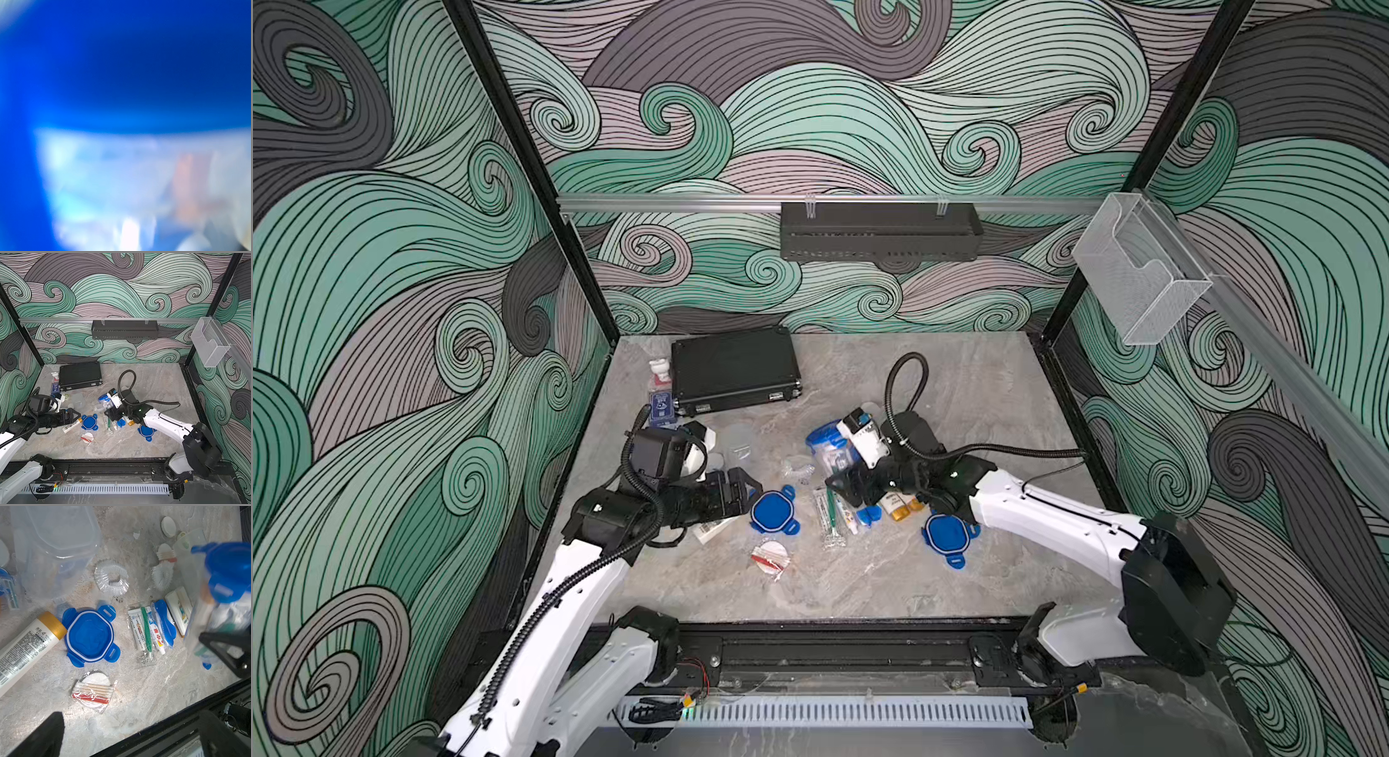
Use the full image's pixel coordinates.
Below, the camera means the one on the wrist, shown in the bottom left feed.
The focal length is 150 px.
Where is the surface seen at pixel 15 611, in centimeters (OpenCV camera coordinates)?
(-15.7, -2.7, 22.4)

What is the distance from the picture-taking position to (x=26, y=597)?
0.757 feet

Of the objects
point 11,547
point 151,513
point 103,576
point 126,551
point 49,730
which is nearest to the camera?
point 49,730

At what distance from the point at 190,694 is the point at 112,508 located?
453mm

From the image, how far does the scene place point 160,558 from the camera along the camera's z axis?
1.212 feet

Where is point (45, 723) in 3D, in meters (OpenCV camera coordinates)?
(-0.041, 0.045, 0.082)

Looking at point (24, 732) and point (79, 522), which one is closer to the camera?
point (79, 522)

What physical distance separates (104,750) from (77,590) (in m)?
0.275

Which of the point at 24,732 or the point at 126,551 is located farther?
the point at 126,551

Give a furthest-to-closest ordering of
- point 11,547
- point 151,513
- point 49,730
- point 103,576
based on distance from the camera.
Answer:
1. point 151,513
2. point 103,576
3. point 11,547
4. point 49,730

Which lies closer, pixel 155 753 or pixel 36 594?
pixel 36 594

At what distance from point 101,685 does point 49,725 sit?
7.97 inches

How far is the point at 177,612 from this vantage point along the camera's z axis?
1.208ft

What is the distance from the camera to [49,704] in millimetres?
243

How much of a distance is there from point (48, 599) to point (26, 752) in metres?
0.218

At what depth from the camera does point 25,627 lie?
22.9 cm

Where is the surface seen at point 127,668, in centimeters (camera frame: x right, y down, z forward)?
(0.4, 7.1, 31.4)

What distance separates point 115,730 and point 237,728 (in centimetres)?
37.9

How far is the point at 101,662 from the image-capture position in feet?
0.939

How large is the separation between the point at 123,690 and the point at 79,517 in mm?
269

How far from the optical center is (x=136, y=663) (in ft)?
1.068

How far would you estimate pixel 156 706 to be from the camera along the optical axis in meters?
0.347

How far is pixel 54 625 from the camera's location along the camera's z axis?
228 mm
